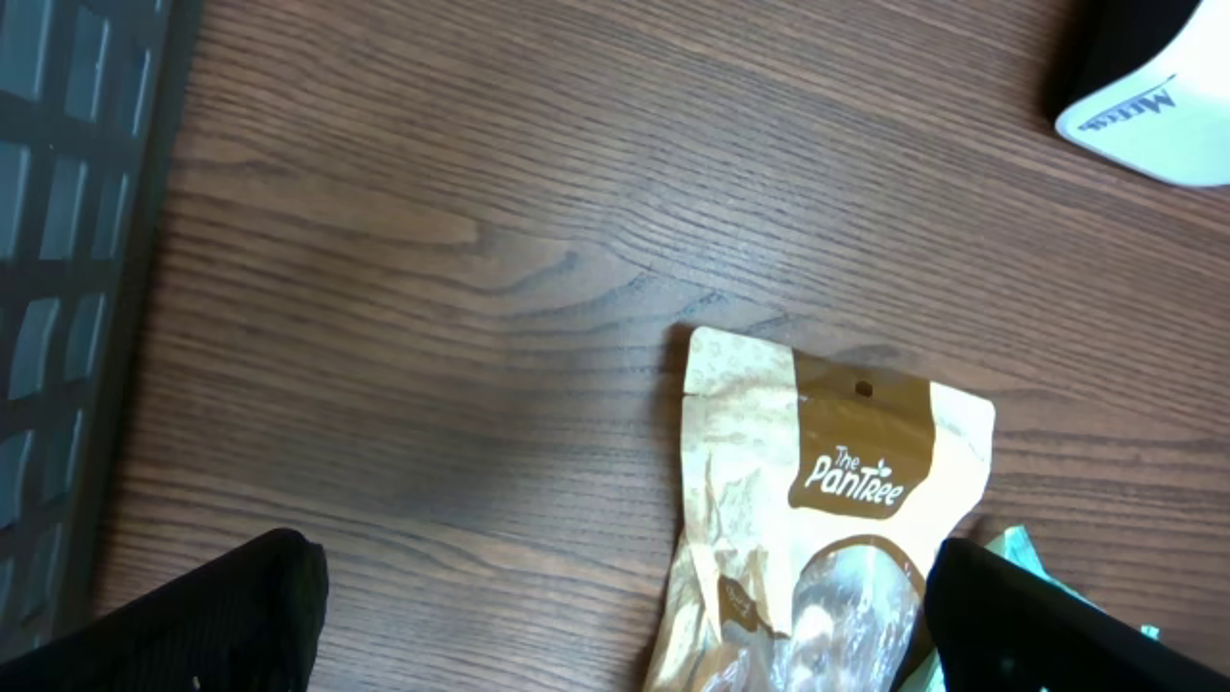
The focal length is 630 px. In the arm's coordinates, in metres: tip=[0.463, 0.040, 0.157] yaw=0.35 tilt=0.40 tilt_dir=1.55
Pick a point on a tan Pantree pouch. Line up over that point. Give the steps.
Tan Pantree pouch: pixel (838, 450)
Going straight down, the gripper lands at: (554, 395)
Gap right in the image ~ 0.105 m
Gap up in the image ~ -0.016 m
Image right, in the arm's axes = (cos(yaw), sin(yaw)) = (cos(0.35), sin(0.35)) = (0.939, 0.343)
Image up, in the arm's axes = (-sin(yaw), cos(yaw)) = (-0.343, 0.939)
Move = gap right * image right + gap up * image up = 0.105 * (0.939, 0.343) + (-0.016) * (-0.343, 0.939) = (0.104, 0.021) m
New position = tip + move = (0.463, 0.040) + (0.104, 0.021) = (0.567, 0.061) m
Distance to move = sqrt(0.104**2 + 0.021**2) = 0.106 m
Already lined up (within 0.02 m)? 0.106 >= 0.02, so no
